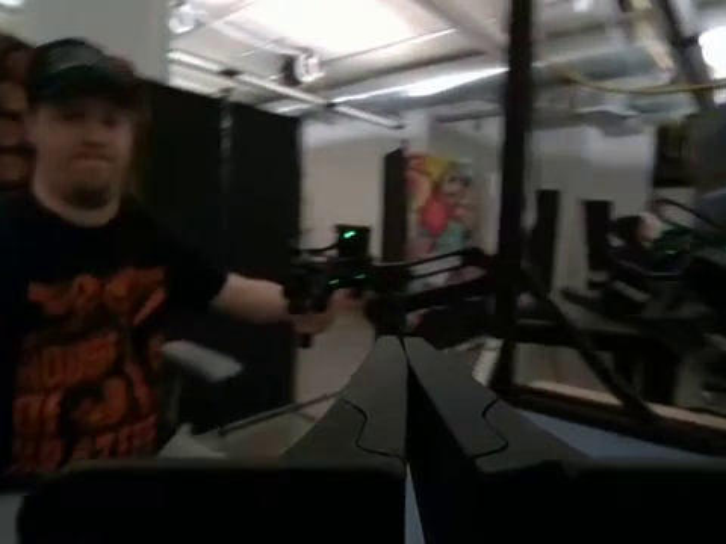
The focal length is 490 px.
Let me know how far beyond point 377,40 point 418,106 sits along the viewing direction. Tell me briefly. 0.77 m farther.
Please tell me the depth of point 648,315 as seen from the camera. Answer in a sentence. It's 0.58 m away.
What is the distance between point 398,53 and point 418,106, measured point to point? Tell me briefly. Around 0.67 m.
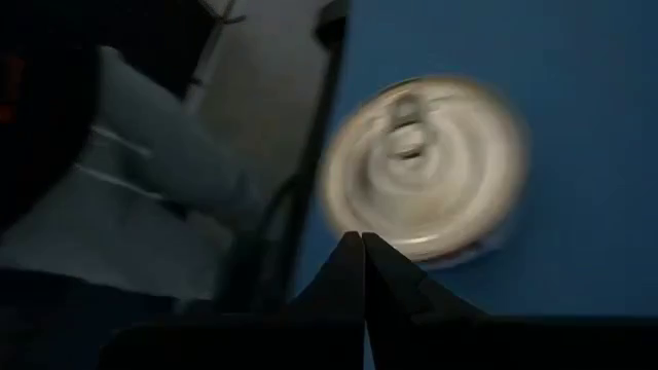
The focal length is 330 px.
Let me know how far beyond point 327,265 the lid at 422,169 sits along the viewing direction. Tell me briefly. 0.05 m farther.
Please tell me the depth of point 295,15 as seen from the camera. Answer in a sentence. It's 1.82 m away.
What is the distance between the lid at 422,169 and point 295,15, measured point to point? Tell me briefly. Around 1.94 m.
